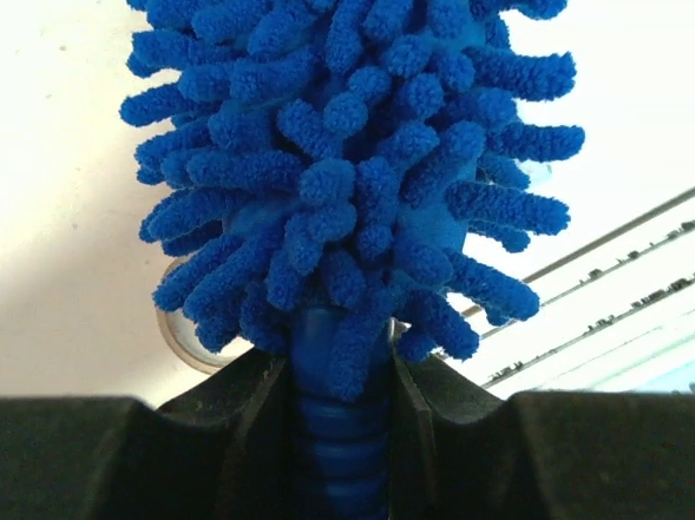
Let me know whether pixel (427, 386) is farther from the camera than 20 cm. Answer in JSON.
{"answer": false}

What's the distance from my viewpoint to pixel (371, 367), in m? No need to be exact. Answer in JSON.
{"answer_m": 0.10}

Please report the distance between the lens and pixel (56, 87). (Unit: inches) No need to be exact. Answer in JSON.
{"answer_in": 13}

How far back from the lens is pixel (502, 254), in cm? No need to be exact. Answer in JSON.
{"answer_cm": 29}

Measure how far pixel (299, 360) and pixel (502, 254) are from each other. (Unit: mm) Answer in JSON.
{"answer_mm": 222}

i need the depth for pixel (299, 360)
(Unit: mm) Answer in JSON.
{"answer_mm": 101}

